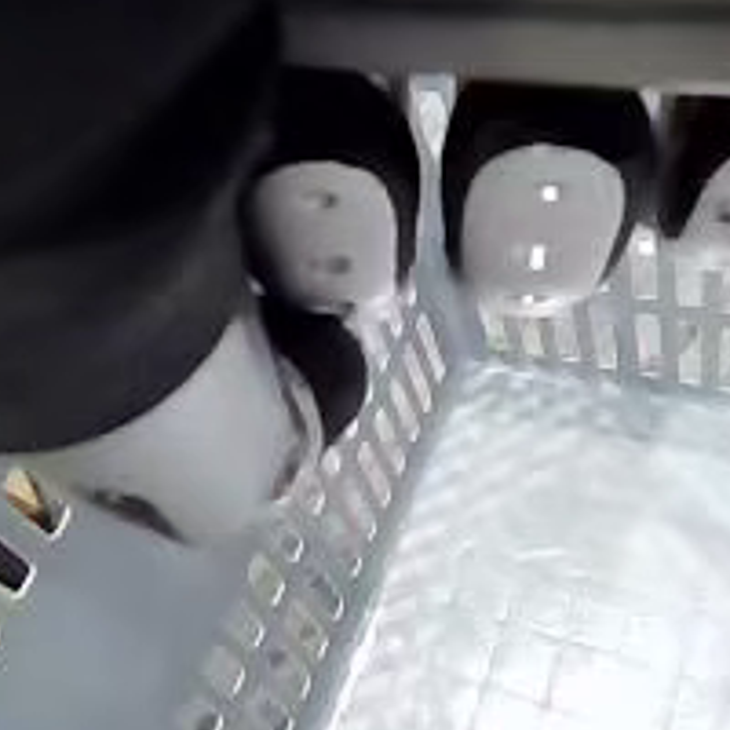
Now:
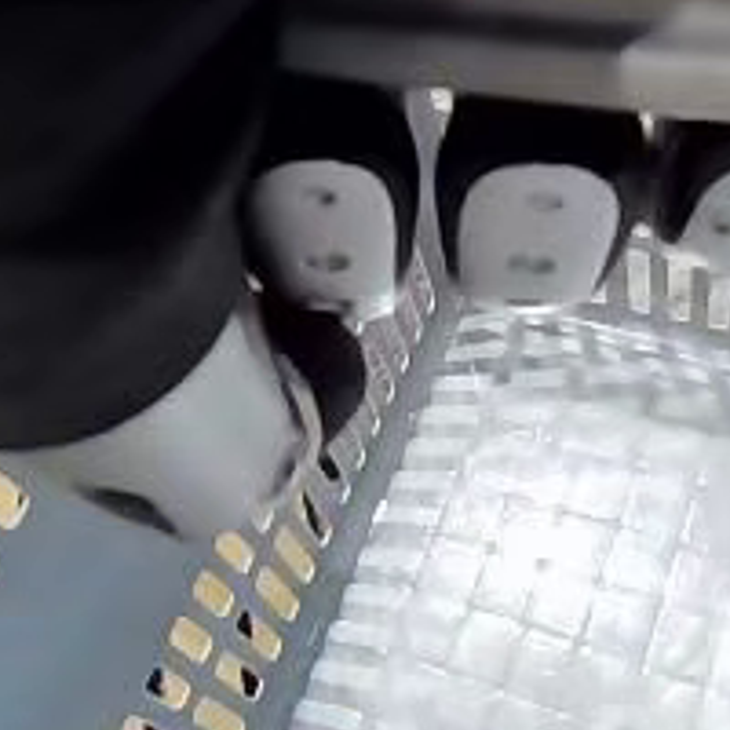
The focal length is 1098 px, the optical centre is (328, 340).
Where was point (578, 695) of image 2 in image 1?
out of view
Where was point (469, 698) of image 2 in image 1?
out of view
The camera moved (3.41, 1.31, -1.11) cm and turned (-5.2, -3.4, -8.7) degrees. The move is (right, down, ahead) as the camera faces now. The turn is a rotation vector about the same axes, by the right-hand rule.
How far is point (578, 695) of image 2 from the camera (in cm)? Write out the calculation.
In image 1: out of view, so can't triangulate
Depth ≈ 30.8 cm
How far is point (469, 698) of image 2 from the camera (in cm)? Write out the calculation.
In image 1: out of view, so can't triangulate
Depth ≈ 31.2 cm
